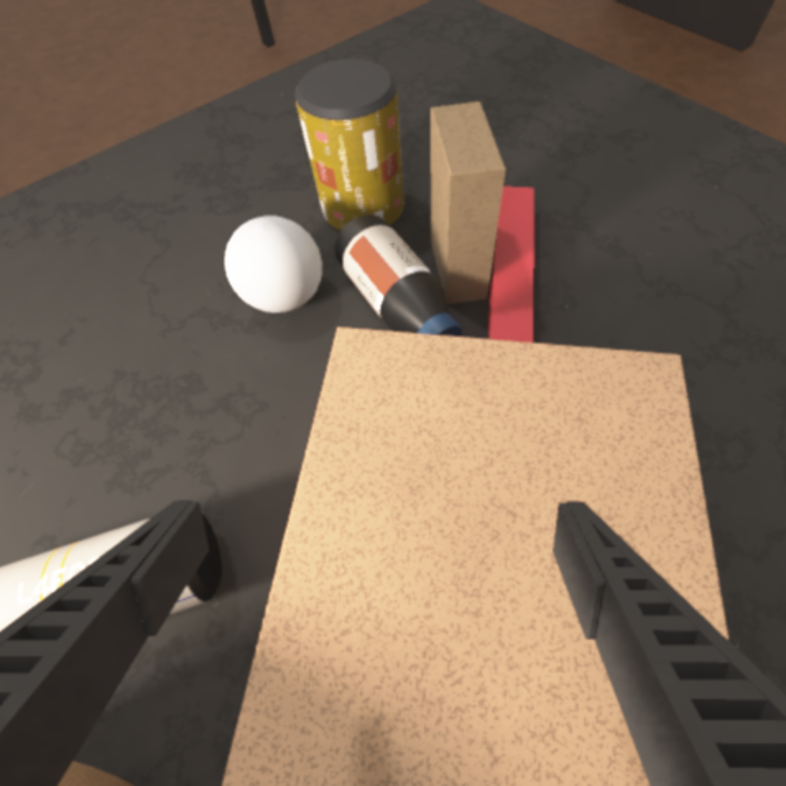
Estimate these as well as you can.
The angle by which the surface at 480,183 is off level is 90 deg.
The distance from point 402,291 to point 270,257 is 93 mm.
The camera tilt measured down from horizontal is 60 deg.
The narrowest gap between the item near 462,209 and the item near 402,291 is 7 mm.
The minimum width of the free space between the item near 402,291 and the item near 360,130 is 24 mm.
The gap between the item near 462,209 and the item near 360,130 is 39 mm.
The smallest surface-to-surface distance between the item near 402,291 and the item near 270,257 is 13 mm.
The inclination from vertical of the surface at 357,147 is 0 deg.
